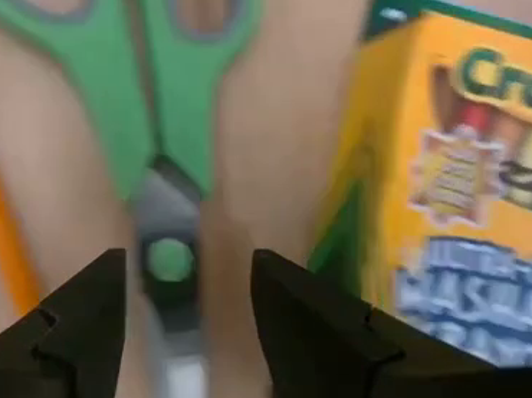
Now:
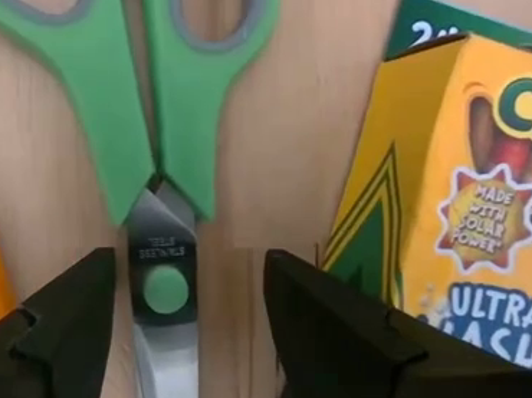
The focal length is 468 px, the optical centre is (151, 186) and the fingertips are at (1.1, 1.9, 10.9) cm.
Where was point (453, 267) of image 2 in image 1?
[429, 222]
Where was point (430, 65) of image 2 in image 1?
[396, 42]
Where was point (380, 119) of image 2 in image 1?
[357, 96]
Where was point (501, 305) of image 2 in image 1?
[475, 256]
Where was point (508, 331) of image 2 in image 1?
[482, 280]
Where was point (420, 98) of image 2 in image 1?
[389, 73]
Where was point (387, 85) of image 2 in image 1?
[362, 65]
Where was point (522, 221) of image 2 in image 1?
[489, 178]
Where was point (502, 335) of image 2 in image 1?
[478, 284]
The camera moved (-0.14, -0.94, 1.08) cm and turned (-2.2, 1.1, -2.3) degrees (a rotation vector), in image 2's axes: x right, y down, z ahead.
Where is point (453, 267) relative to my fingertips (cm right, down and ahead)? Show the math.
Same point in image 1: (429, 222)
Lens distortion: small
Without the rotation = (429, 222) rotated by (2.2, -1.1, 2.3) degrees = (415, 214)
Disparity in y = 214 - 267 = -53 px
Pixels from centre = 214 - 186 = 28 px
Depth = (focal length * move down - pixels from centre * move ahead) / disparity = (468 * (-0.94) - 28 * 1.08) / (-53) = (-439.92 - 30.24) / (-53) = -470.16 / (-53) = 8.9 cm
Right of the camera = (x - centre x) * depth / focal length = (453 - 151) * 8.9 / 468 = 5.7 cm
Down from the camera = (y - centre y) * depth / focal length = (267 - 186) * 8.9 / 468 = 1.5 cm
Offset = (right, down, depth) - fingertips = (5.7, 1.5, 8.9) - (1.1, 1.9, 10.9) = (4.6, -0.4, -2.0) cm
Between the fingers? maybe
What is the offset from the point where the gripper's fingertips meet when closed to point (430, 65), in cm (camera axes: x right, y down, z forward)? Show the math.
Same point in image 1: (396, 42)
Lens distortion: small
Without the rotation = (396, 42) rotated by (2.2, -1.1, 2.3) degrees = (393, 33)
Disparity in x = 393 - 430 = -37 px
Pixels from centre = 393 - 151 = 242 px
Depth = (focal length * move right - pixels from centre * move ahead) / disparity = (468 * (-0.14) - 242 * 1.08) / (-37) = (-65.52 - 261.36) / (-37) = -326.88 / (-37) = 8.8 cm
Right of the camera = (x - centre x) * depth / focal length = (430 - 151) * 8.8 / 468 = 5.2 cm
Down from the camera = (y - centre y) * depth / focal length = (65 - 186) * 8.8 / 468 = -2.3 cm
Offset = (right, down, depth) - fingertips = (5.2, -2.3, 8.8) - (1.1, 1.9, 10.9) = (4.1, -4.2, -2.1) cm
Between the fingers? no
